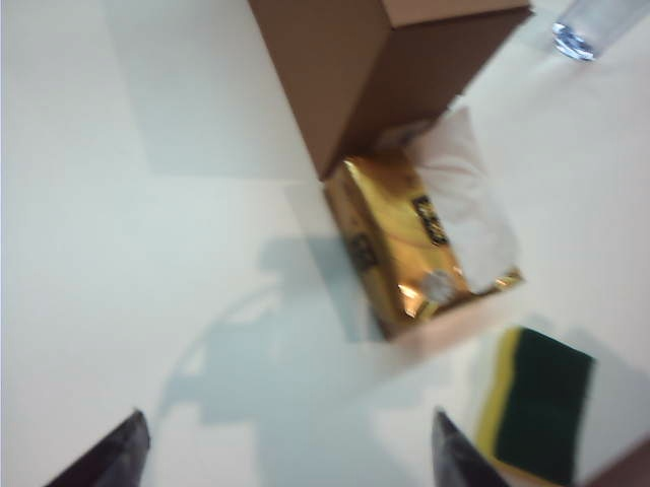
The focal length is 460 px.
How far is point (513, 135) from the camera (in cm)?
45.6
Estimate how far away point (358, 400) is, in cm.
33.8
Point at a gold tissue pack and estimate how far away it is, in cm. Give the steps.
Position in the image: (400, 249)
Edges: (386, 151), (453, 306)
Size in pixels = sqrt((453 - 386)**2 + (306 - 151)**2) = 169 px
True size ~ 12.2 cm
Depth = focal length * true size / size in pixels = 460 * 12.2 / 169 = 33.2 cm
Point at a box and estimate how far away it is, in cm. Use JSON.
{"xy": [367, 66], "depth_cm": 25.3}
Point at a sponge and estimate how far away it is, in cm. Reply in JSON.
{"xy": [535, 403], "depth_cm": 34.5}
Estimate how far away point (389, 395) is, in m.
0.345
